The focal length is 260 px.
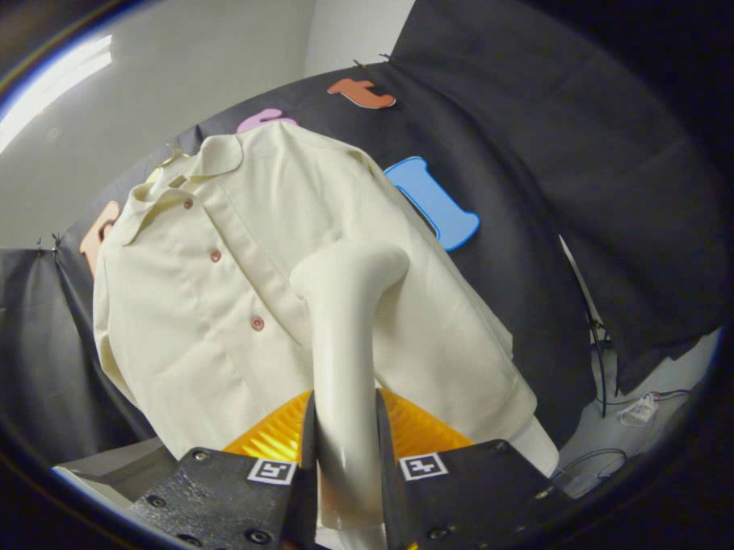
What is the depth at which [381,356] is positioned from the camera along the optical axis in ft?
0.726

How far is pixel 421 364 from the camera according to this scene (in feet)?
0.704

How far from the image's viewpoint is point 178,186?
0.905ft

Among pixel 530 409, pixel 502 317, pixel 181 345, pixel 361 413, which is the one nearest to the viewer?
pixel 361 413

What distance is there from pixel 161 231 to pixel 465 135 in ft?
2.733

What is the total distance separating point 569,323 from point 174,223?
0.934m

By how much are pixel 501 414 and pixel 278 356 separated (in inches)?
8.53

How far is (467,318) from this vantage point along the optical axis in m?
0.222

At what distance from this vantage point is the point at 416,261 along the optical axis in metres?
0.243

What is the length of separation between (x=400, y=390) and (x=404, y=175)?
0.638m

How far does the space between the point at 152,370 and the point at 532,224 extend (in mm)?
870

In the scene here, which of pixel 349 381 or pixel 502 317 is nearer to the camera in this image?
pixel 349 381

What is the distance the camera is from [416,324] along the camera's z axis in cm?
22.6

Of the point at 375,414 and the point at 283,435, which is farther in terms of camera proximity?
the point at 375,414

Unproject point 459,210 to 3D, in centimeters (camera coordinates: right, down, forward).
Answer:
(24.6, -19.4, 65.1)

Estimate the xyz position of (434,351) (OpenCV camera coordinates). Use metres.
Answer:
(0.059, 0.075, 0.217)

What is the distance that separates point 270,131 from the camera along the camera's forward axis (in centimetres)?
33.0

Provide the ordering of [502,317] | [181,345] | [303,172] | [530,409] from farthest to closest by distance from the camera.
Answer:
[502,317], [303,172], [181,345], [530,409]

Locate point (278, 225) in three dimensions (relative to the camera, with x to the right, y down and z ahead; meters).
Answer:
(-0.091, -0.060, 0.262)

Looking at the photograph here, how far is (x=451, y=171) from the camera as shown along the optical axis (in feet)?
2.243

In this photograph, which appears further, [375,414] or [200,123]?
[200,123]

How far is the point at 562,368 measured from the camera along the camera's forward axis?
57.8 cm

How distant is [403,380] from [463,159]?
0.720 m
